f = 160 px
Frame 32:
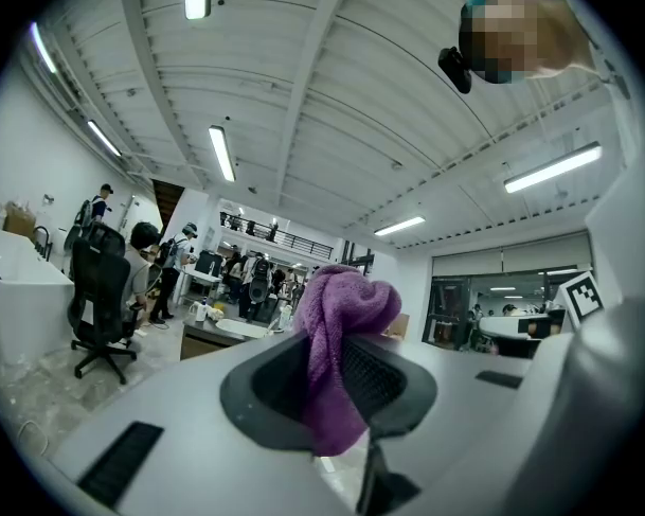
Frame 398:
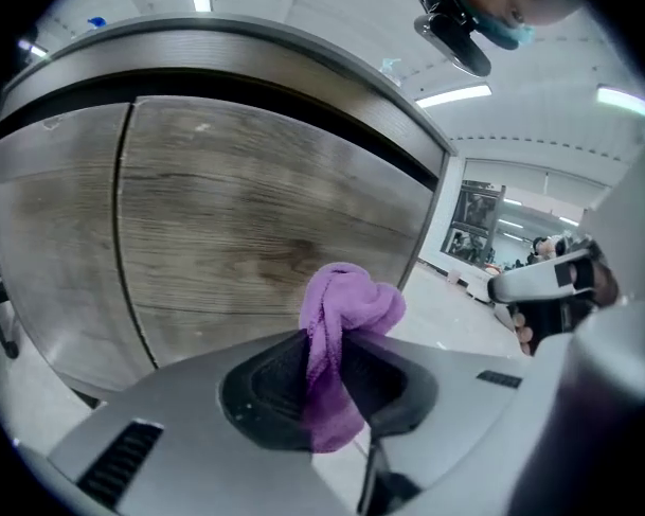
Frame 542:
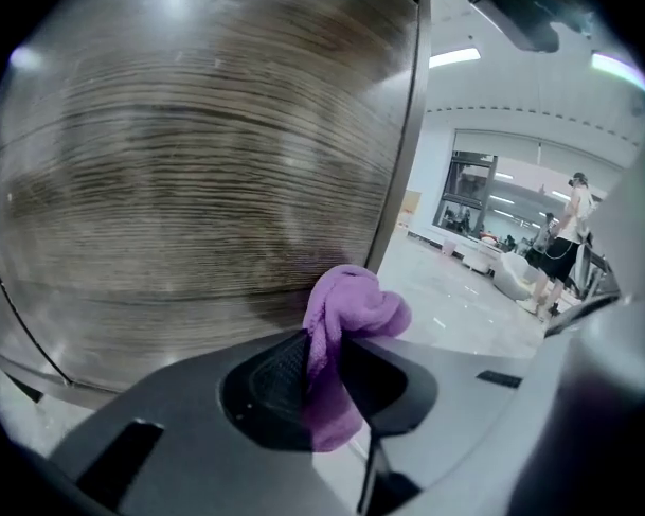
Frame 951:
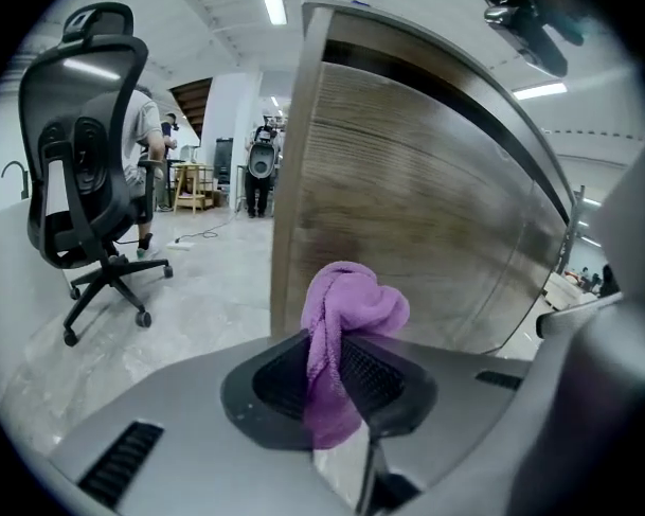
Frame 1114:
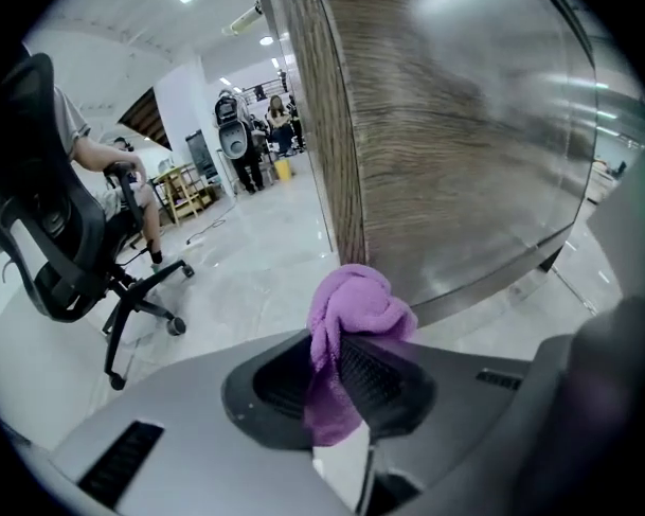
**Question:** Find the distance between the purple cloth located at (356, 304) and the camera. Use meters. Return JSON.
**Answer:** {"value_m": 0.10}

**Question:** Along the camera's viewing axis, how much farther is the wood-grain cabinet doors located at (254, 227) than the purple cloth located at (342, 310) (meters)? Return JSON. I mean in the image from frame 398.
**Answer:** {"value_m": 0.04}

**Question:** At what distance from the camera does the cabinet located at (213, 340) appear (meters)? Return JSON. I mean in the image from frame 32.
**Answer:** {"value_m": 0.82}

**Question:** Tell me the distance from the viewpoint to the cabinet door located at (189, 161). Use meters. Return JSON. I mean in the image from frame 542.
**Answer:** {"value_m": 0.05}

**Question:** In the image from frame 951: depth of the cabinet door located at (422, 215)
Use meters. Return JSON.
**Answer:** {"value_m": 0.15}

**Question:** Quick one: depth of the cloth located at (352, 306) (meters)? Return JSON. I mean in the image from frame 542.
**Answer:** {"value_m": 0.10}

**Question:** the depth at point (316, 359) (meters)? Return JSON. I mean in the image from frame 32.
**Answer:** {"value_m": 0.09}

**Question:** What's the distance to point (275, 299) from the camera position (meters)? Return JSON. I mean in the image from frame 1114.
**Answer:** {"value_m": 0.51}

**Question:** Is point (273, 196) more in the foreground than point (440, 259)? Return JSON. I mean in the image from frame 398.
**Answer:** {"value": true}

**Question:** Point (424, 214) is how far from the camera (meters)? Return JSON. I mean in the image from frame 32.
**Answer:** {"value_m": 2.58}

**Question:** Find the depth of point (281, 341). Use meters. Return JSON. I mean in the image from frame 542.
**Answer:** {"value_m": 0.08}

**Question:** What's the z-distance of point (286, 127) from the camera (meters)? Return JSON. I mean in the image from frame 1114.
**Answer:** {"value_m": 2.17}

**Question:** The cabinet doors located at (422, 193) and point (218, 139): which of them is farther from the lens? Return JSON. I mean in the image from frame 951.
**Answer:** {"value": "point (218, 139)"}

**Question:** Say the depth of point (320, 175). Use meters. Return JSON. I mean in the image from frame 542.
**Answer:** {"value_m": 0.09}

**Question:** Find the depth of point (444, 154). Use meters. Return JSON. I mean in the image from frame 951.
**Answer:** {"value_m": 0.12}

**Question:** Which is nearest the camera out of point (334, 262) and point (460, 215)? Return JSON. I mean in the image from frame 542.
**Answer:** {"value": "point (334, 262)"}

